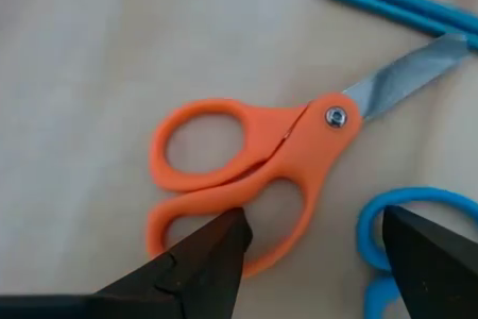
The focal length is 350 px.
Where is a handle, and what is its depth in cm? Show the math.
Position in the image: (267, 122)
Edge pixels: (151, 145), (277, 145)
Size in pixels = 277 − 151 = 126 px
Physical size ≈ 3.8 cm
Depth = focal length × physical size ÷ size in pixels = 350 × 3.8 ÷ 126 = 10.6 cm
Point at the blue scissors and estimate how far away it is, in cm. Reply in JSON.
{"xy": [382, 294], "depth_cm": 10.0}
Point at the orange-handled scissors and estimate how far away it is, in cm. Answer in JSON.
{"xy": [297, 137], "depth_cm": 9.9}
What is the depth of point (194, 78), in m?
0.104
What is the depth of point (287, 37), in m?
0.108
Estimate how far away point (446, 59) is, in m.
0.108
